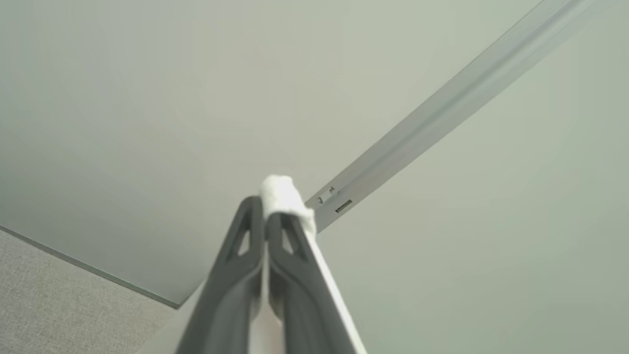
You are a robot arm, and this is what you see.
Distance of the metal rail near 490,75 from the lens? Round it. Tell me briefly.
The metal rail near 490,75 is at a depth of 60 cm.
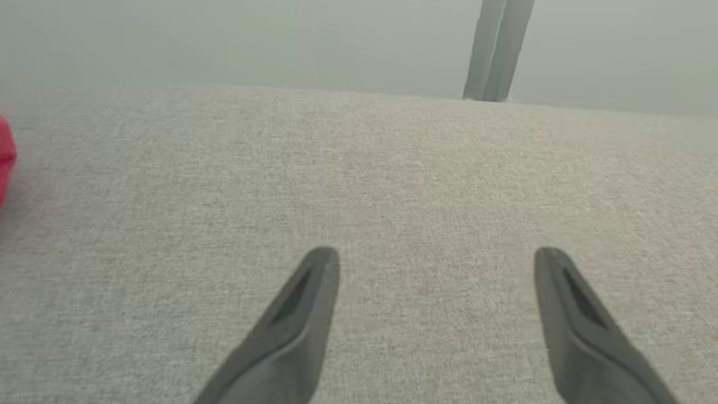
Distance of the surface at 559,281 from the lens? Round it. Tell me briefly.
The surface at 559,281 is at a depth of 9 cm.
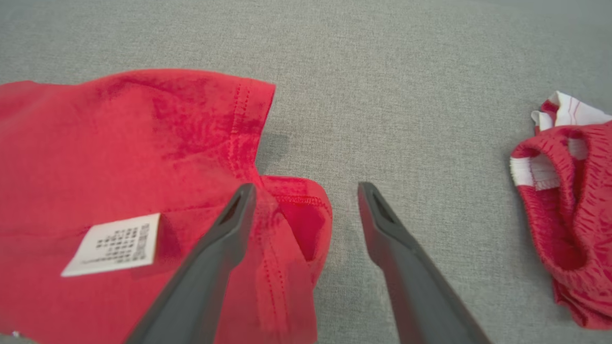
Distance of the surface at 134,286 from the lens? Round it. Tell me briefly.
The surface at 134,286 is at a depth of 10 cm.
